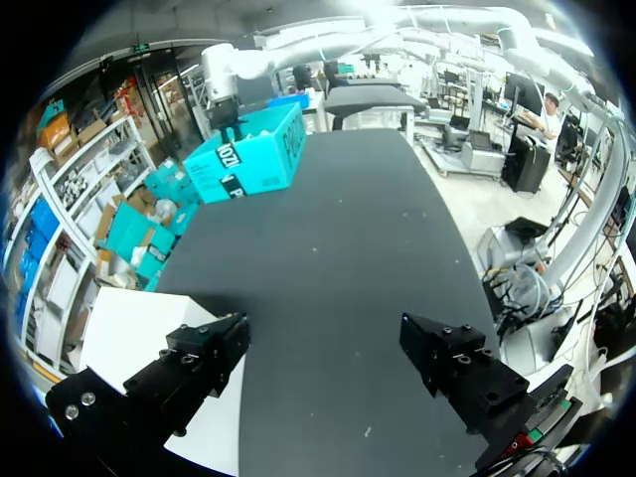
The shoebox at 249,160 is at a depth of 0.5 m.
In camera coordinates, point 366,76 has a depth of 2.7 m.
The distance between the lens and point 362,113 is 1.2 m.
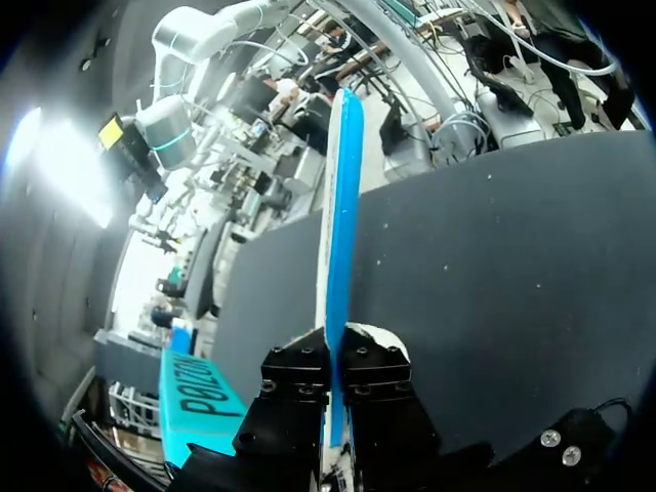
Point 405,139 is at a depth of 0.9 m.
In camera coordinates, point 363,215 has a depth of 0.3 m.
